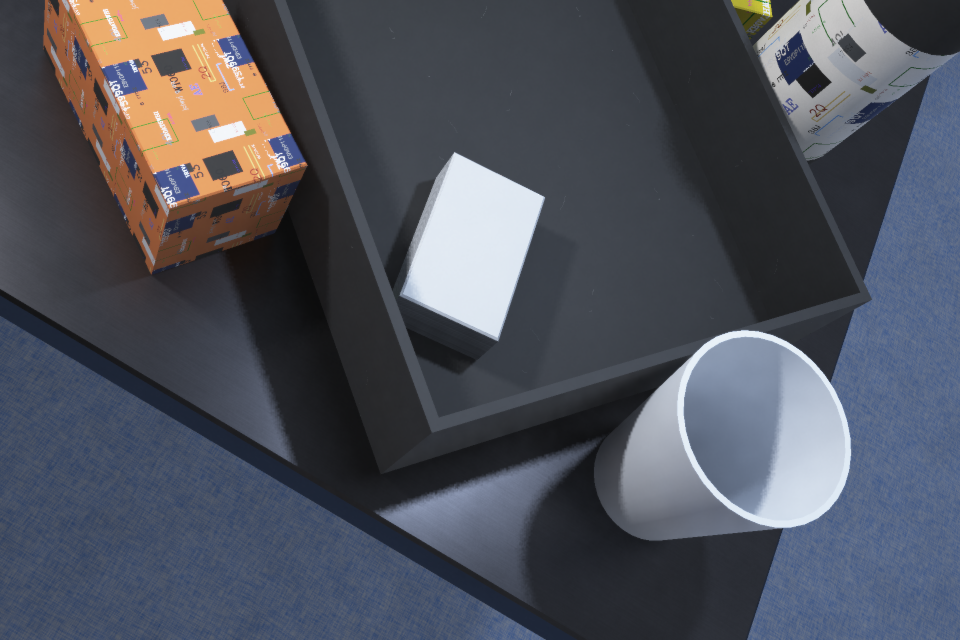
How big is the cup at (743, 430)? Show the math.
Physical span ≈ 12.0 cm
Edges: (601, 445), (846, 420)
Span in pixels = √((846 − 601)² + (445 − 420)²) = 246 px
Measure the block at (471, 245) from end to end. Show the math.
Physical span ≈ 9.2 cm
Edges: (435, 340), (499, 175)
Span in pixels = √((499 − 435)² + (340 − 175)²) = 177 px
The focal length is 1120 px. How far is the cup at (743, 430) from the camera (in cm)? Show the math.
Depth = focal length × physical span / span in pixels = 1120 × 12.0 / 246 = 54.6 cm
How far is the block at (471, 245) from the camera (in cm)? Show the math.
Depth = focal length × physical span / span in pixels = 1120 × 9.2 / 177 = 58.2 cm
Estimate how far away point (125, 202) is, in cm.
51.6
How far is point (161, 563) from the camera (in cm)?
119.7
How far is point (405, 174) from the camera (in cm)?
59.0
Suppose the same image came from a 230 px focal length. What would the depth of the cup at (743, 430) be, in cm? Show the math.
Depth = focal length × physical span / span in pixels = 230 × 12.0 / 246 = 11.2 cm
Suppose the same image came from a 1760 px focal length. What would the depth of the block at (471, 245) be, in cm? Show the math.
Depth = focal length × physical span / span in pixels = 1760 × 9.2 / 177 = 91.5 cm
